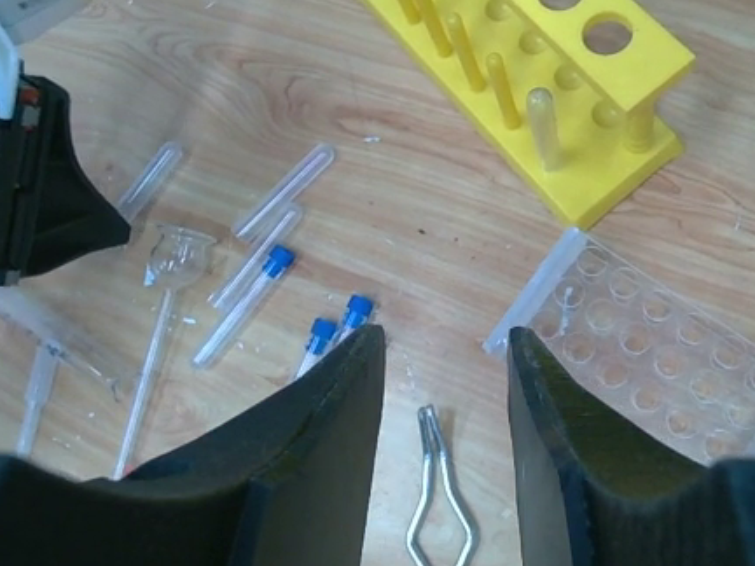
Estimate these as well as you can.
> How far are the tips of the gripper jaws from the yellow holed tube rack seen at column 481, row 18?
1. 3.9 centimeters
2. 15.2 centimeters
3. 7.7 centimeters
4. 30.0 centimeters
4.
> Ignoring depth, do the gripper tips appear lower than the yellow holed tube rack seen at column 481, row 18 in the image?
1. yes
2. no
1.
